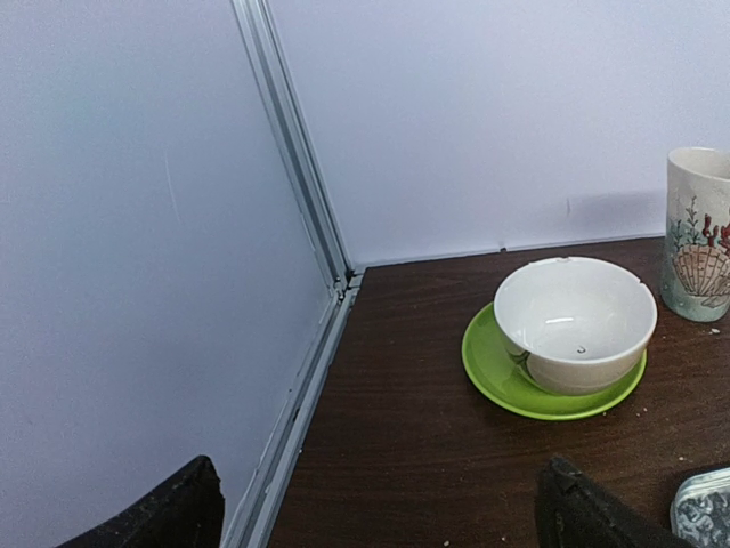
Centring the shell-pattern mug horizontally in the photo means moving it to the left.
From the green saucer at 493,373, the spot where the shell-pattern mug at 696,265 is lies, in the camera's frame, 176 millimeters right, 84 millimeters up and 37 millimeters back.
